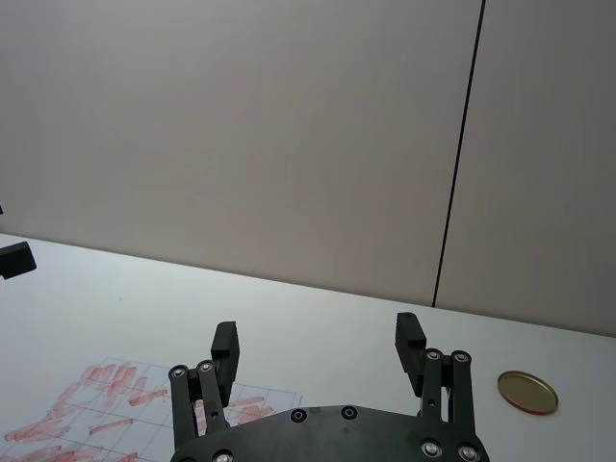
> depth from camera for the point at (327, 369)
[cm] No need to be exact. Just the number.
50
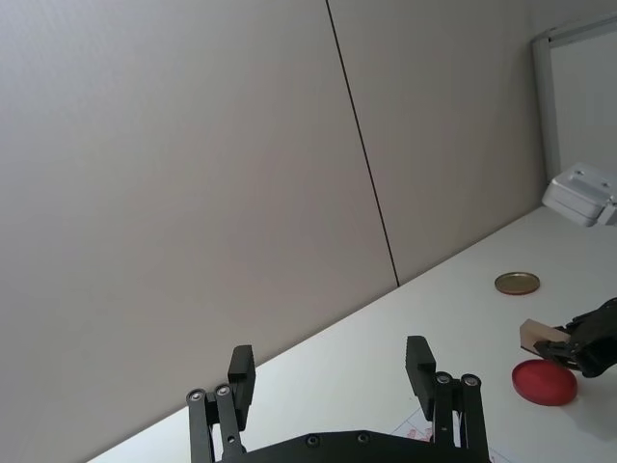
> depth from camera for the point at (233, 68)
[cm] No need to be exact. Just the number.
51
